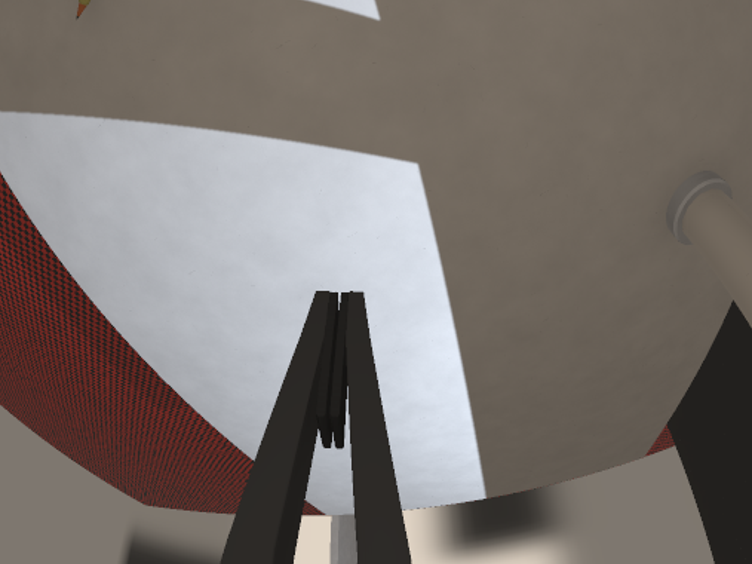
Question: sideways move needed to align with the surface at (20, 67)?
Answer: Just about 33.2 centimetres to the left.

Question: sideways move needed to align with the surface at (80, 12)?
Answer: Just about 23.5 centimetres to the left.

Question: Compute the distance along the gripper's forward axis from the finger tips to the surface at (80, 12).
Answer: Around 22.6 centimetres forward.

Question: How far away along the pointing direction is the surface at (20, 67) from the gripper fingertips?
Answer: The surface at (20, 67) is 23.3 centimetres ahead.

